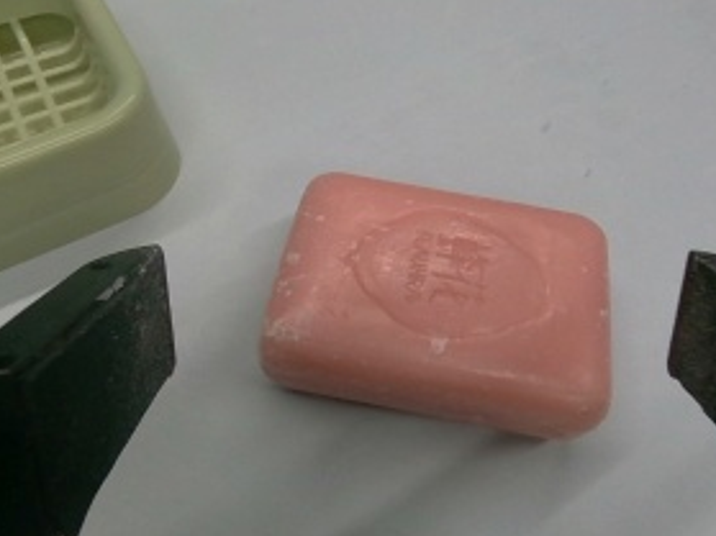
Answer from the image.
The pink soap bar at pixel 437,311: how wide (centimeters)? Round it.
7 centimeters
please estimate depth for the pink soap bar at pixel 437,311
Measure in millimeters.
120 millimeters
